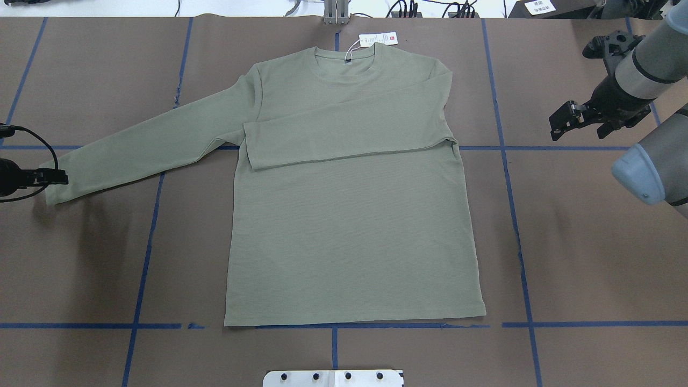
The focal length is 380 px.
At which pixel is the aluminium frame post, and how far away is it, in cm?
(335, 12), 98.9 cm
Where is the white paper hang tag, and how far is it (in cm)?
(388, 37), 101.8 cm
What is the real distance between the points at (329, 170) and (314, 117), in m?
0.145
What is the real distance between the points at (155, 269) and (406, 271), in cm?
52.9
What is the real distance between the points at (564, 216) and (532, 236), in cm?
9.8
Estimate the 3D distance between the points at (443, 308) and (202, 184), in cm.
59.3
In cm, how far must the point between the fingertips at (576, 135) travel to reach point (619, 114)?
13.4
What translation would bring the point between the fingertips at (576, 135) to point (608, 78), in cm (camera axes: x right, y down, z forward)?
-3.6, -6.8, -13.9
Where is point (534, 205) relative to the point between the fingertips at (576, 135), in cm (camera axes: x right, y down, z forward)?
-2.2, 14.1, 12.2
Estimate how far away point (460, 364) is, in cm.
73.6
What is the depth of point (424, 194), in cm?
85.9
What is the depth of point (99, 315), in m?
0.758
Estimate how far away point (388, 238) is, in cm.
82.0
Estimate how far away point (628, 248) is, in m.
0.820
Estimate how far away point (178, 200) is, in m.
0.851
